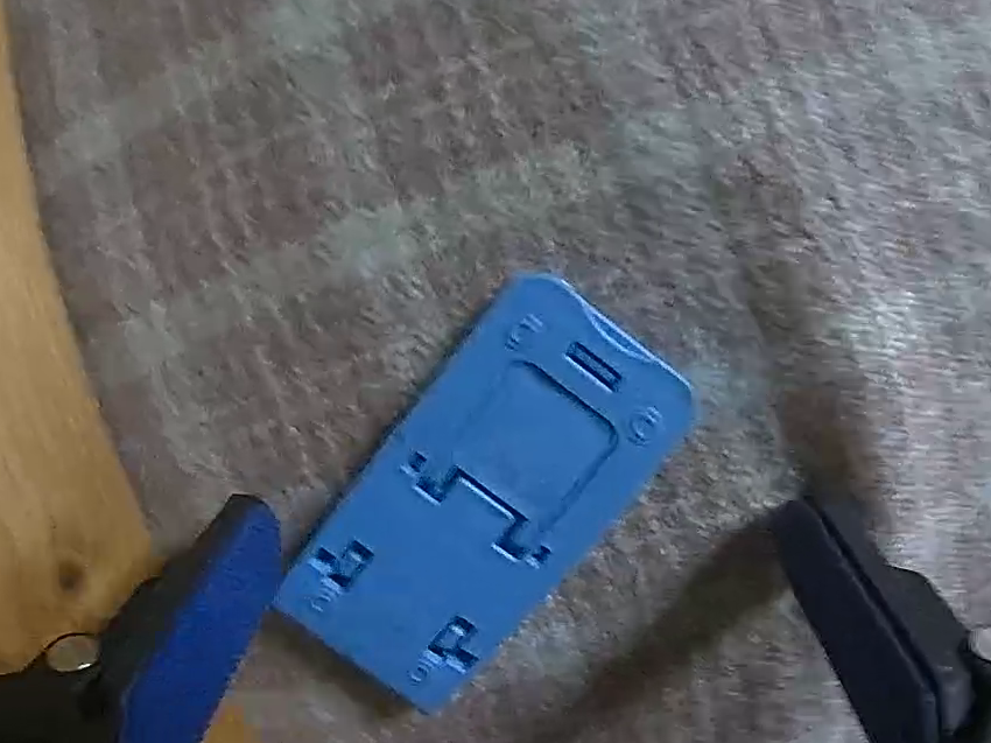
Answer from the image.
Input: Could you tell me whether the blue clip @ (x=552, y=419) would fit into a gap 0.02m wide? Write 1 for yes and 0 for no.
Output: 0
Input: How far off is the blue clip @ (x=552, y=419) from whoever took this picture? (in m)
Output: 0.106m
